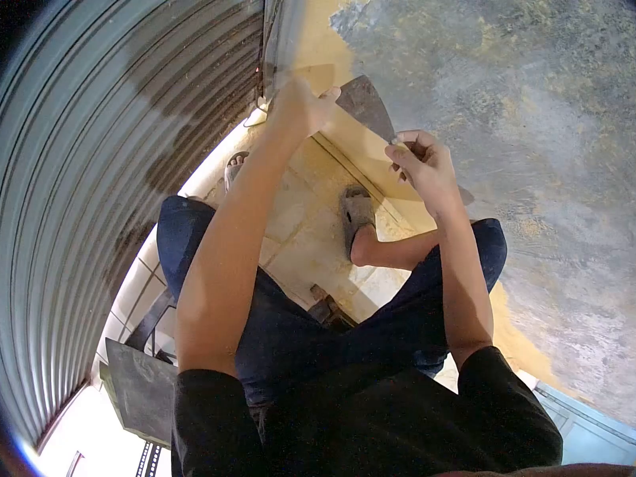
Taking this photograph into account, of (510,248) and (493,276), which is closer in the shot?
(493,276)

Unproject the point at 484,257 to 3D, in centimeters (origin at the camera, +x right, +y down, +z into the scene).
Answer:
(29.6, 3.4, 36.4)

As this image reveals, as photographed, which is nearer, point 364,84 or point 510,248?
point 364,84

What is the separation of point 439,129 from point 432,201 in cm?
18.3

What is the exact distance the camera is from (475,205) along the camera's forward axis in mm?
458

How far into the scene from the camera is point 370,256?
75.5cm

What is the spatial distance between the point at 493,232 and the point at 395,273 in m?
0.545

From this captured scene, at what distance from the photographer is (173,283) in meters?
0.234

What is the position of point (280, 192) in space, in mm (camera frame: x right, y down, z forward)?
(-122, -150, 784)

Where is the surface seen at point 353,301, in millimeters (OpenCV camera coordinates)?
(126, 226, 859)

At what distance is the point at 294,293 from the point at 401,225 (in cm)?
45.7

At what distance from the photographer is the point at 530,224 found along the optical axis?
0.347 m

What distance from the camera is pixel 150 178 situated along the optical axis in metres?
0.510

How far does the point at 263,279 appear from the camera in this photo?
1.131 feet

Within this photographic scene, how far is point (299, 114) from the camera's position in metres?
0.219

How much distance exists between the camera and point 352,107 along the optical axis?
1.091 feet

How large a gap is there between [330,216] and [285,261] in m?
0.213

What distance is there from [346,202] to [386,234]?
224mm

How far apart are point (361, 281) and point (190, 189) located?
671 millimetres

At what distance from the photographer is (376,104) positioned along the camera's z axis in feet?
1.064
